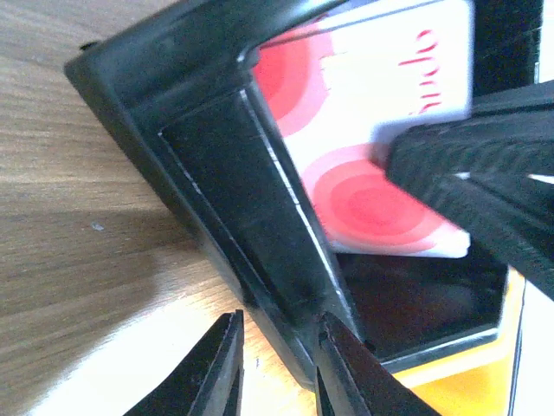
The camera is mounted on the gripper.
Roughly how far is the black bin at (235, 173) from point (35, 339) in the actual scene? A rough figure will do. Write numbers in words. Answer: Six centimetres
Estimate depth: point (481, 92). A rough figure will do. Write numbers in words. Answer: Nineteen centimetres
Point (408, 218) from point (481, 92), distance? A rough figure will do. Write numbers in words. Answer: Twelve centimetres
For this image, determine the depth of the black bin at (235, 173). A rough figure will do. Write numbers in words. Answer: Seven centimetres
